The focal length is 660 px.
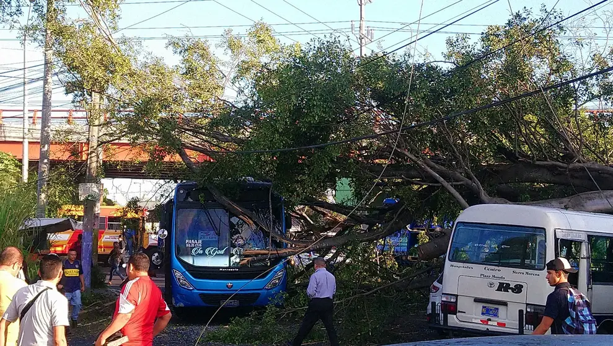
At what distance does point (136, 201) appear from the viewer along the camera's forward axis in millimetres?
20750

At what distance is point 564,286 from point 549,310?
1.08 ft

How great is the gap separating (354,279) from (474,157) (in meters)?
3.79

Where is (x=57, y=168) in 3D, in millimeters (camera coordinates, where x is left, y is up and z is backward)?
(7314, 137, -19484)

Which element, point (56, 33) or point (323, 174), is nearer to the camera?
point (323, 174)

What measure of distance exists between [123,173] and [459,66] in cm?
1822

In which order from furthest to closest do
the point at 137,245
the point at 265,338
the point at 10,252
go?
the point at 137,245, the point at 265,338, the point at 10,252

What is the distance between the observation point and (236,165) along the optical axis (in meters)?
14.4

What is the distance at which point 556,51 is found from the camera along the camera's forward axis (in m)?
13.3

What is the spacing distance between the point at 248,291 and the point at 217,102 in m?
4.96

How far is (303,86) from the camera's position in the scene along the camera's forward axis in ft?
43.3

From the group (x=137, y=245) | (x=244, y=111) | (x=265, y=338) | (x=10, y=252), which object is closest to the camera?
(x=10, y=252)

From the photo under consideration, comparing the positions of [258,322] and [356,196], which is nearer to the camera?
[258,322]

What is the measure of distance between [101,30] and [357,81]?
712cm

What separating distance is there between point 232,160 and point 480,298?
21.7 ft

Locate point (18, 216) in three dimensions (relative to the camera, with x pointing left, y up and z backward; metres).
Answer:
(5.98, -0.91, -13.74)

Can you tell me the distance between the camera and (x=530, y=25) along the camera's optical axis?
44.3 ft

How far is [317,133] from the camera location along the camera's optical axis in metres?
13.7

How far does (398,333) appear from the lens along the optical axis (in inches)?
510

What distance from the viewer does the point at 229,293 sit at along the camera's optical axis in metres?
14.6

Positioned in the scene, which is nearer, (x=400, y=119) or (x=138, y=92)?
(x=400, y=119)

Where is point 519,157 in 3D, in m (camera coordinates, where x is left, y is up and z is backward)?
(-4.47, 0.33, -13.89)

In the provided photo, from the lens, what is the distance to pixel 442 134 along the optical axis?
13656 mm
